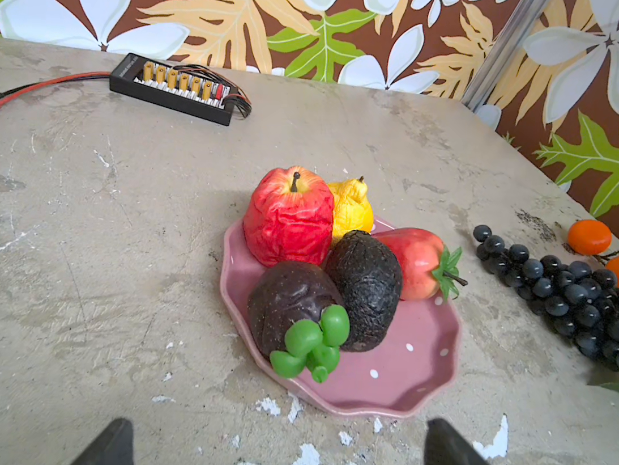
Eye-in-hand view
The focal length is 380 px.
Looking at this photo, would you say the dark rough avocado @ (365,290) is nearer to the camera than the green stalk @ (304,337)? No
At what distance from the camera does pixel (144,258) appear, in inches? Its depth is about 11.0 in.
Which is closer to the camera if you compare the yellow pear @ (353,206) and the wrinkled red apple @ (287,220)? The wrinkled red apple.
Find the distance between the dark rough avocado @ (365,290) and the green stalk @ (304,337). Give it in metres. Best guess: 0.063 m.
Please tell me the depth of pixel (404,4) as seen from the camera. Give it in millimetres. Pixel (404,4) sits about 651 mm away.
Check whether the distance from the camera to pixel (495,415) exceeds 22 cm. Yes
